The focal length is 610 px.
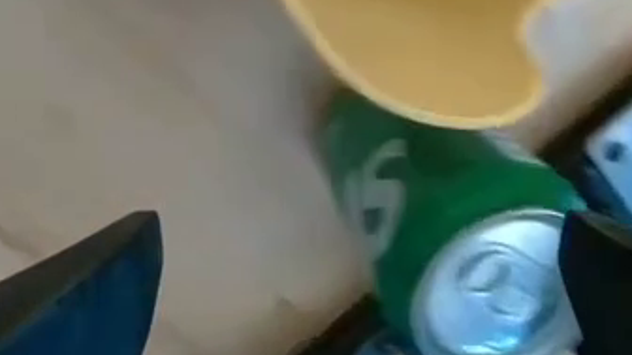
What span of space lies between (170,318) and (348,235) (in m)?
0.095

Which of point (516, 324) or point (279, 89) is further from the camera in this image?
point (279, 89)

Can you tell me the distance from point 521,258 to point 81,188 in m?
0.184

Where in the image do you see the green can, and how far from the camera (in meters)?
[458, 260], 0.165 meters

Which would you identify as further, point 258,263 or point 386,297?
point 258,263

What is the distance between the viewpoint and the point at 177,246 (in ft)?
0.930

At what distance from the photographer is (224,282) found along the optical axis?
29.6 centimetres

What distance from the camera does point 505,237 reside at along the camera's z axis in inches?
6.48

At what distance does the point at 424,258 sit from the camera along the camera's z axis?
0.167m

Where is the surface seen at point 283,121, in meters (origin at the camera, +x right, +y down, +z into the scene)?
(-0.014, -0.025, 0.267)

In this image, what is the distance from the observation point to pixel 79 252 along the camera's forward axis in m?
0.086

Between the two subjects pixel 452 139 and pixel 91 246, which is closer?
pixel 91 246

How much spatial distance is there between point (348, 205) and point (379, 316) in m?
0.111

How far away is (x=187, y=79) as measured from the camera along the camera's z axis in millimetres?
251

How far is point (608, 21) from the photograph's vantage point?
272 millimetres

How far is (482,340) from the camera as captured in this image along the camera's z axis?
0.175 meters

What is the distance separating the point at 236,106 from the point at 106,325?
183 mm

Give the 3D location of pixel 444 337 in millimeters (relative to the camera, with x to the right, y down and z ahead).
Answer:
(36, 44, 173)
